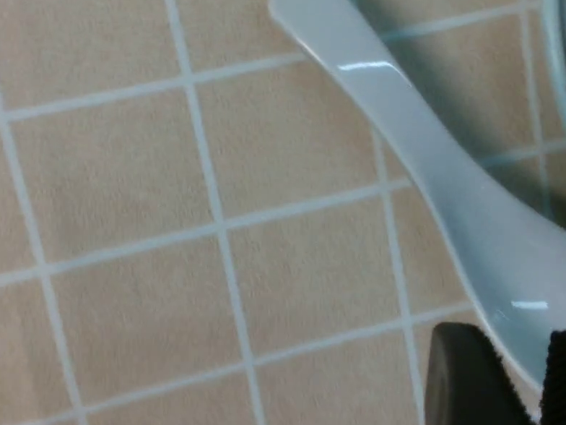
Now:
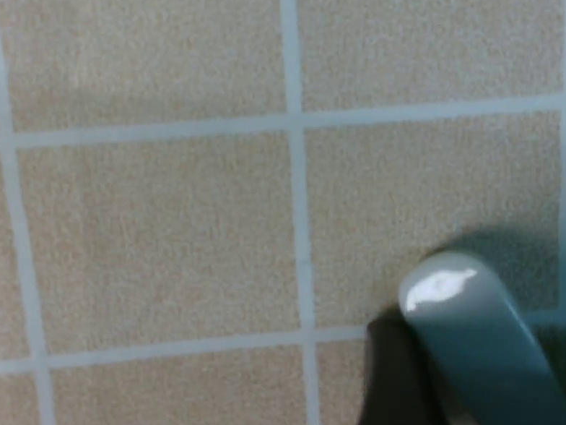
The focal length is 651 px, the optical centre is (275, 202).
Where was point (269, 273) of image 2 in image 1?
[153, 35]
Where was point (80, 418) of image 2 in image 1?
[37, 158]
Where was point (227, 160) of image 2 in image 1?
out of view
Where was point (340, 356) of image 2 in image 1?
[213, 92]
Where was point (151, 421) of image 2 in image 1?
[88, 154]
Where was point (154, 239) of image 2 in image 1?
[67, 18]
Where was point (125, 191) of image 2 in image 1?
out of view
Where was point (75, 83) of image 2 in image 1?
out of view
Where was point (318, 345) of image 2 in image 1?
[195, 85]
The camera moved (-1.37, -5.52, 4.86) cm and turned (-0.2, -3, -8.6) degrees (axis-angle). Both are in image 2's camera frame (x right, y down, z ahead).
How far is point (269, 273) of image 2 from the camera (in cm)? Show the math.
In image 1: (153, 35)
Lens distortion: small
Corrected for the turn = (153, 35) rotated by (0.2, 3, 8.6) degrees = (214, 20)
Parallax in y = 20 - 273 = -253 px
Pixels from centre = 20 - 202 = -182 px
Depth = (focal length * move down - pixels from centre * move ahead) / parallax = (651 * (-5.52) - (-182) * 4.86) / (-253) = (-3593.52 - (-884.52)) / (-253) = -2709 / (-253) = 10.7 cm
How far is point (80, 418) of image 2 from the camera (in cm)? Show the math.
In image 1: (37, 158)
Lens distortion: small
Corrected for the turn = (37, 158) rotated by (0.2, 3, 8.6) degrees = (84, 125)
Parallax in y = 125 - 418 = -293 px
Pixels from centre = 125 - 202 = -77 px
Depth = (focal length * move down - pixels from centre * move ahead) / parallax = (651 * (-5.52) - (-77) * 4.86) / (-293) = (-3593.52 - (-374.22)) / (-293) = -3219.3 / (-293) = 11.0 cm
